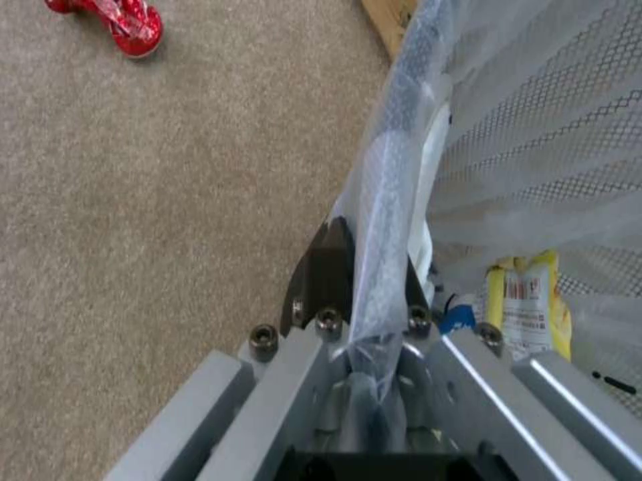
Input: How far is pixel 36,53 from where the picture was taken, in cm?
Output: about 35.7 centimeters
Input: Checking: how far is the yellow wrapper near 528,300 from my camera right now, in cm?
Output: about 21.4 centimeters
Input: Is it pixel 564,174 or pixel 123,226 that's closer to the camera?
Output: pixel 564,174
